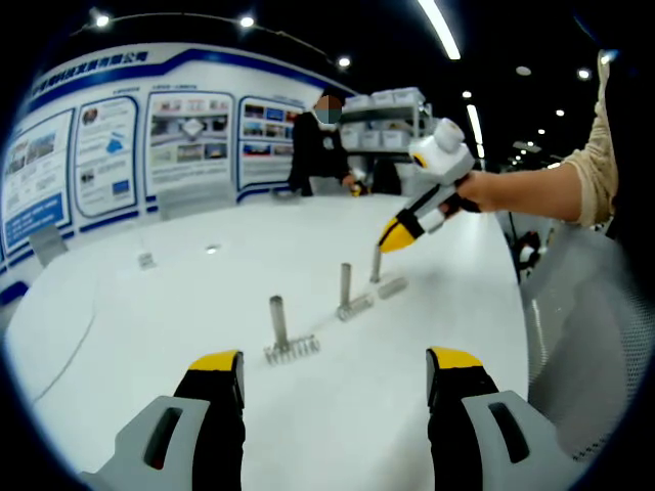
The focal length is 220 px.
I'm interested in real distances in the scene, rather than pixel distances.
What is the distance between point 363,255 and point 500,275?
0.969 feet

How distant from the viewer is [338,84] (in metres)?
2.571

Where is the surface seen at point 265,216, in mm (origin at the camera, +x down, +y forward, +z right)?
(-132, 784, -248)

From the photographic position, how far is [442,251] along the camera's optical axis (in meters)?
0.467

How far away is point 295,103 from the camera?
7.229 feet

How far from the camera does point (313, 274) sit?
0.345 metres

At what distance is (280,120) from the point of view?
214.5cm

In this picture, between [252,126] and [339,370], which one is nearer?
[339,370]

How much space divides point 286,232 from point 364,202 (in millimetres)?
702

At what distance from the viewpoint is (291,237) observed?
0.527m

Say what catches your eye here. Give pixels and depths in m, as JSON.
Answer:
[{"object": "table", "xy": [319, 227], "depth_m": 0.626}]

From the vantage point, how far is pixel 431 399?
77 millimetres

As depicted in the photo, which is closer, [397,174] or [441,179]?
[441,179]

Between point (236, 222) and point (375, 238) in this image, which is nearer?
point (375, 238)

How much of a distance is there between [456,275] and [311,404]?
0.329 meters

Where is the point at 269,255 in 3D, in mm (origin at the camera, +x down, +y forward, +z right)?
(7, 417, -122)

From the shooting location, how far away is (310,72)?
2.166 meters

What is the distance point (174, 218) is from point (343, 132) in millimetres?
2506
